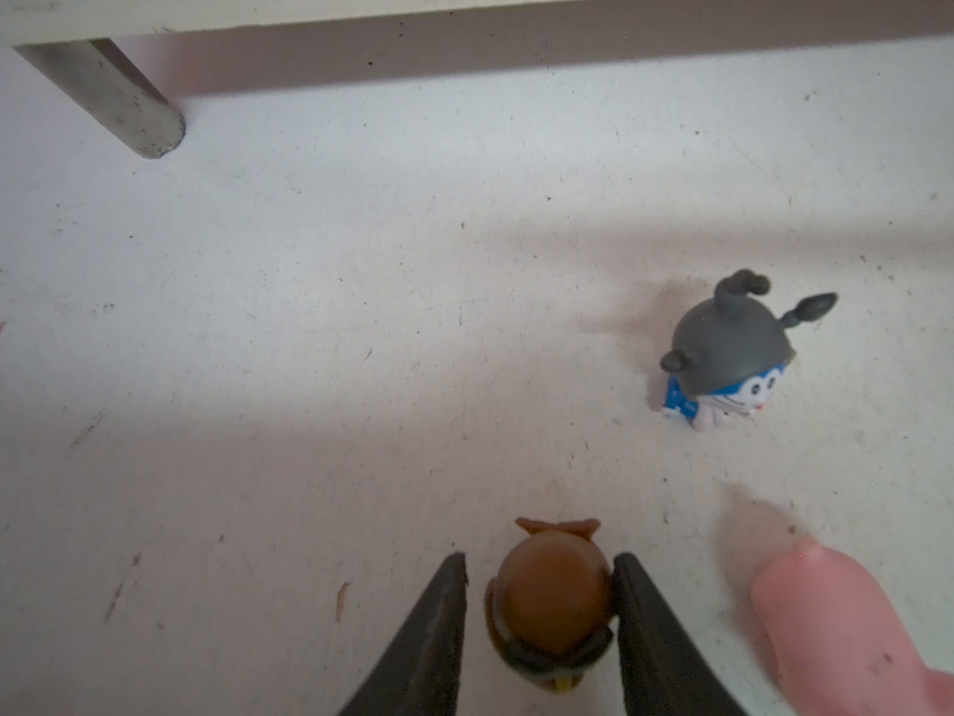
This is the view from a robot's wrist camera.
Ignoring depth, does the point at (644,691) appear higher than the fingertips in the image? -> No.
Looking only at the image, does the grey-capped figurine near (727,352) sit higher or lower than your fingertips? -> In the image, the grey-capped figurine near (727,352) appears higher than the fingertips.
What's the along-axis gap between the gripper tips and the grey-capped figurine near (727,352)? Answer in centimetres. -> 2.5 cm forward.
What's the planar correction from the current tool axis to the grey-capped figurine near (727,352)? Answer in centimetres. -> Move 4.6 cm to the right and 4.3 cm up.
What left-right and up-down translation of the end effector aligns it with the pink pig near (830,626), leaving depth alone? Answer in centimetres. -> Correction is 6.8 cm to the right and 0.8 cm down.
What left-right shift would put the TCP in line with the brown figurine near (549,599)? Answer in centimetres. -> That's 0.2 cm to the right.
